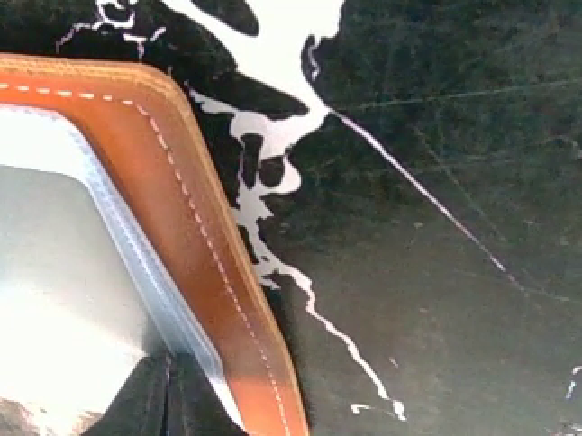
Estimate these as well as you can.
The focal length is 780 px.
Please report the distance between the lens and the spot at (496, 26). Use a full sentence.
The z-distance from the camera to the spot at (496, 26) is 0.076 m.

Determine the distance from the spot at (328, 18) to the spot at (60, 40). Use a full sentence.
A straight line from the spot at (328, 18) to the spot at (60, 40) would be 0.034 m long.

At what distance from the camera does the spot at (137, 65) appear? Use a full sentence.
Looking through the camera, the spot at (137, 65) is about 0.089 m away.

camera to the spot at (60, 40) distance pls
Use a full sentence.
The camera sees the spot at (60, 40) at a depth of 0.094 m.

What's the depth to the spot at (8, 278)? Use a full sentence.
The depth of the spot at (8, 278) is 0.132 m.

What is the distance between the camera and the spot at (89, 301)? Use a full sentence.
Looking through the camera, the spot at (89, 301) is about 0.131 m away.

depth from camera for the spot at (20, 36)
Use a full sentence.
The depth of the spot at (20, 36) is 0.095 m.

